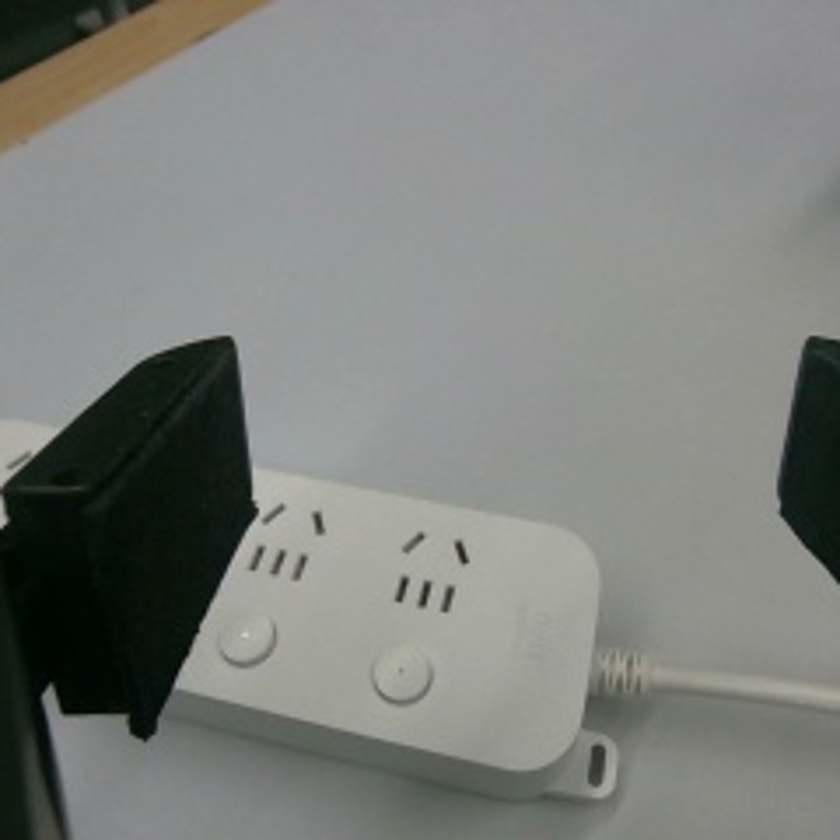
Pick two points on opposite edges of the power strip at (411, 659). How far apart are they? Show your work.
Physical size ≈ 7.2 cm
Edge pixels: (385, 769), (449, 507)
Apparent size = √((449 - 385)² + (769 - 507)²) = 270 px
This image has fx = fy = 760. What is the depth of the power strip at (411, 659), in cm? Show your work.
Depth = focal length · physical size / apparent size = 760 · 7.2 / 270 = 20.3 cm
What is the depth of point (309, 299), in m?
0.317
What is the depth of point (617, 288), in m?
0.317
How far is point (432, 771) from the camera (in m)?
0.197
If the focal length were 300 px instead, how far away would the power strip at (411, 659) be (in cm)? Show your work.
Depth = focal length · physical size / apparent size = 300 · 7.2 / 270 = 8.0 cm
